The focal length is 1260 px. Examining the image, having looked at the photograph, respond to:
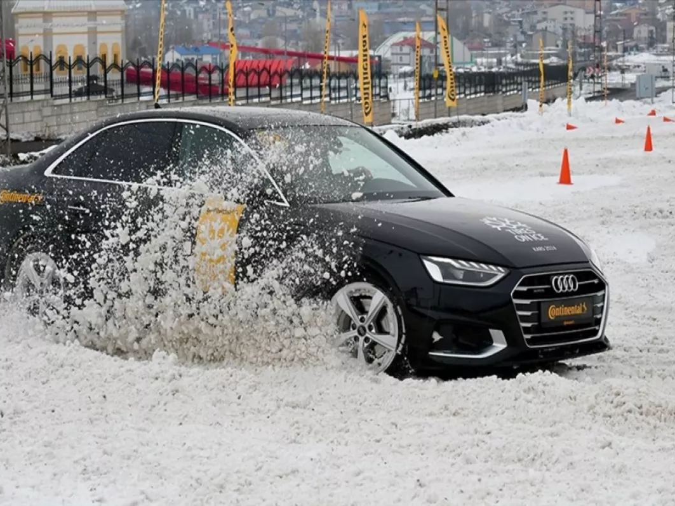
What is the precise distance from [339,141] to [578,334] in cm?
200

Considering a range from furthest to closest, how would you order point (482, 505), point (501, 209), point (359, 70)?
point (359, 70) > point (501, 209) > point (482, 505)

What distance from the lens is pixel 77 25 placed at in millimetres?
74048

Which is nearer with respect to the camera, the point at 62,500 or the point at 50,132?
the point at 62,500

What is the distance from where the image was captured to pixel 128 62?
4209 centimetres

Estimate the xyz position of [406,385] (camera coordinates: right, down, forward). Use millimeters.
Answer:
(351, 669, 6386)

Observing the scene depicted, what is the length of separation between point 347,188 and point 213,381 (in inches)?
64.4

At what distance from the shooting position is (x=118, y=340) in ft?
24.6

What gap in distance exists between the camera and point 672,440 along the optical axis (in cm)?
569

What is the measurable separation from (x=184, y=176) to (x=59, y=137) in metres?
30.4

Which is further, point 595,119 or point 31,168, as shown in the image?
point 595,119

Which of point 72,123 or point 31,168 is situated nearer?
point 31,168

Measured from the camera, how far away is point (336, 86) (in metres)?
53.2

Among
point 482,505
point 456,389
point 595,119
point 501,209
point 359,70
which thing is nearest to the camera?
point 482,505

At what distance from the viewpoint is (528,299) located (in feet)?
22.1

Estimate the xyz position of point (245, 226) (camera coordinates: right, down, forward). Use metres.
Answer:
(-0.53, -0.15, 7.19)

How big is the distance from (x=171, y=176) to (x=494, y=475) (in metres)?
3.35

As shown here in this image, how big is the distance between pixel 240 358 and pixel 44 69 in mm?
49646

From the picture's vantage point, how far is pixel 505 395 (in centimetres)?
615

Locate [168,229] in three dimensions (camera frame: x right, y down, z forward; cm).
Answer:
(-99, -14, 737)

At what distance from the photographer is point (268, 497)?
4.83 metres

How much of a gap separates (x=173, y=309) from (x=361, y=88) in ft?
90.0

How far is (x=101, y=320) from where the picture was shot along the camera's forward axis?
7.56 m
